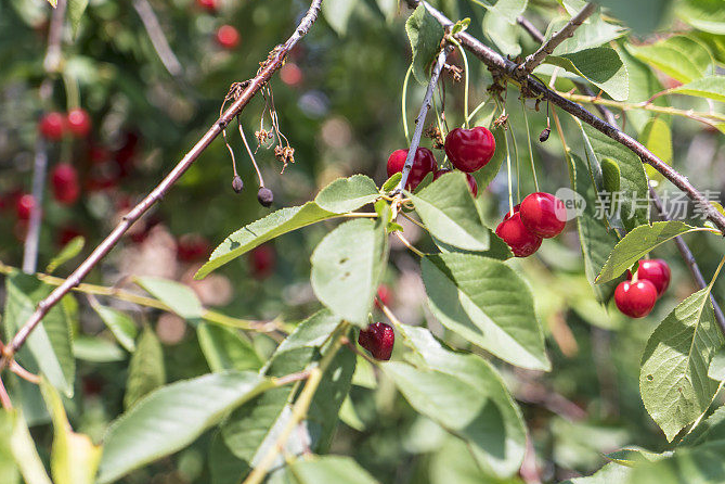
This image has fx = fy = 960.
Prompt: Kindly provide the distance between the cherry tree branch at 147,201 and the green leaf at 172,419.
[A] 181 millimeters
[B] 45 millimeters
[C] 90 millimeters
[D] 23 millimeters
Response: [C]

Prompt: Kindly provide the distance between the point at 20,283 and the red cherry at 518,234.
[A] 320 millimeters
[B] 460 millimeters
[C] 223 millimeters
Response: [C]

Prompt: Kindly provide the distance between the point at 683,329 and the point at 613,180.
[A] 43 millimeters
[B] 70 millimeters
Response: [B]

